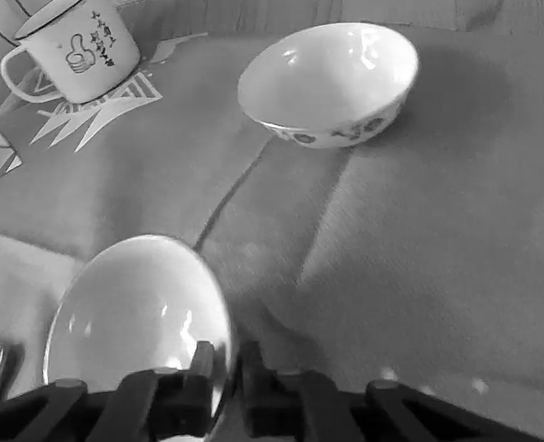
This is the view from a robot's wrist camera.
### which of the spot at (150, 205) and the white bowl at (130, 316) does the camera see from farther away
The spot at (150, 205)

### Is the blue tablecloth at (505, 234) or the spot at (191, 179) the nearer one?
The blue tablecloth at (505, 234)

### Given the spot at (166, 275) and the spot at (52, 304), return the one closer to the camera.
The spot at (166, 275)

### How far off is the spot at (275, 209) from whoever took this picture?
About 22.1 centimeters

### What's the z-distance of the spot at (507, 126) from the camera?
About 20.7 centimeters

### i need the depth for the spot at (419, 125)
About 22.5 centimeters

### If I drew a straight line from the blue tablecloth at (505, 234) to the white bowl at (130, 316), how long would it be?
About 15.7 centimeters

